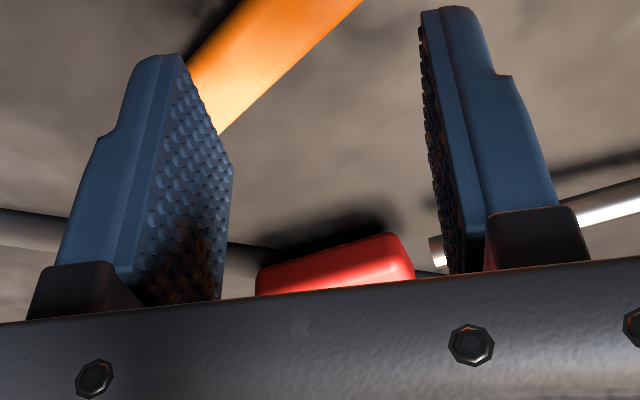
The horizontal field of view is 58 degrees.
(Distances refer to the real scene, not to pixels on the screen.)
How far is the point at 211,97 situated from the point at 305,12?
0.125 ft

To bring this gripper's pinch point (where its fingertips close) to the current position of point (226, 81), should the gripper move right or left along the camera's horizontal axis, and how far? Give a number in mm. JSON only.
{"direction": "left", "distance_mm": 24}

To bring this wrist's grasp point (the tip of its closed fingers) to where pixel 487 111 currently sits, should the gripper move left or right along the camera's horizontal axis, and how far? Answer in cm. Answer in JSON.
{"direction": "right", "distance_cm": 2.7}

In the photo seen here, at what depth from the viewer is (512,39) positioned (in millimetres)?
162

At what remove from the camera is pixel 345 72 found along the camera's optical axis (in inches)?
6.70

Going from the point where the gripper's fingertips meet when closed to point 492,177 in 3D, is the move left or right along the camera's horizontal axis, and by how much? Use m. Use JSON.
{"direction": "right", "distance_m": 0.026}

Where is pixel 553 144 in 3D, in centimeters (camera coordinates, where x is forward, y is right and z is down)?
(19.5, 7.8, -1.9)

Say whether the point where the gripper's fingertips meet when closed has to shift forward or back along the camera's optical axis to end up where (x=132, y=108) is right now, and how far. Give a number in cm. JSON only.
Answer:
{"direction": "back", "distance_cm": 2.1}

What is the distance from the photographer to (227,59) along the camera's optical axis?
15.3cm

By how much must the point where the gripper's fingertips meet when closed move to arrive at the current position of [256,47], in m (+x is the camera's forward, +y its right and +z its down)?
(0.021, -0.015, -0.017)

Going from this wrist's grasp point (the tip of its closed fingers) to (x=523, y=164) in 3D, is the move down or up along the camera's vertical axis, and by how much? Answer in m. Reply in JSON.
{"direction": "down", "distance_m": 0.017}

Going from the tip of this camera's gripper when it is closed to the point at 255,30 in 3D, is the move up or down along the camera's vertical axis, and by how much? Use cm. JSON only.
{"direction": "up", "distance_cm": 2.1}

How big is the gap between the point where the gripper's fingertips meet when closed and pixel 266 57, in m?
0.03

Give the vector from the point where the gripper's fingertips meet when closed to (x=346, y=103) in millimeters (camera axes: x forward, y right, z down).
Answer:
(50, 9, -8)

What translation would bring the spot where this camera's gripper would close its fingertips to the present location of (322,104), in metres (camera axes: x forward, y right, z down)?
(0.050, 0.002, -0.007)

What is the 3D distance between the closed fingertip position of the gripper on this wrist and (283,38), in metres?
0.03

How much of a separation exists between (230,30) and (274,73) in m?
0.02

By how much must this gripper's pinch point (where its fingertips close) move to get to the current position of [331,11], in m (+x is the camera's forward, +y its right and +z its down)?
(0.013, 0.004, -0.024)

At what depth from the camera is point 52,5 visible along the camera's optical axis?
15.1cm
